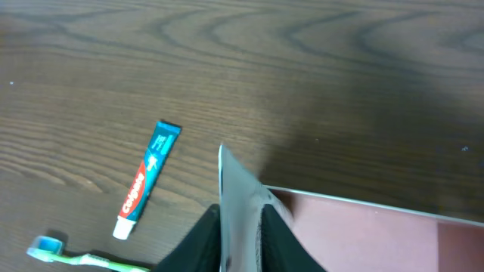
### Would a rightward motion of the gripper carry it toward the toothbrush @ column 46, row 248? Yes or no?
No.

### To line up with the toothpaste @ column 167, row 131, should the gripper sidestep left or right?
Left.

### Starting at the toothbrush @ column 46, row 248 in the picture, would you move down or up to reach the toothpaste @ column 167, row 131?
Up.

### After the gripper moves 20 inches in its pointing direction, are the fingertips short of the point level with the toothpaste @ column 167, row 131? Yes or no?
No.

